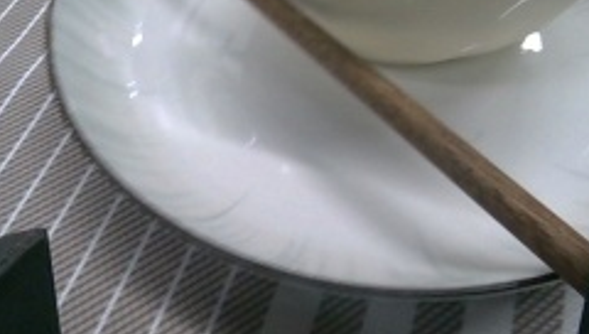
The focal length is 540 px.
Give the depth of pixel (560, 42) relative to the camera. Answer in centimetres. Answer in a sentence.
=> Looking through the camera, pixel (560, 42) is about 17.0 cm away.
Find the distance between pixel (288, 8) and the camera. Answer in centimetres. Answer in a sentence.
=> The range from the camera to pixel (288, 8) is 14.7 cm.
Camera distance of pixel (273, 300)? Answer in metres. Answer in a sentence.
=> The camera is separated from pixel (273, 300) by 0.130 m.
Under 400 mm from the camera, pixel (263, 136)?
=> Yep
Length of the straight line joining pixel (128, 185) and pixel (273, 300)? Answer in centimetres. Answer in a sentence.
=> The real-world distance between pixel (128, 185) and pixel (273, 300) is approximately 4.6 cm.
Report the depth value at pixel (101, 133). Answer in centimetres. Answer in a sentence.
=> In camera coordinates, pixel (101, 133) has a depth of 12.6 cm.
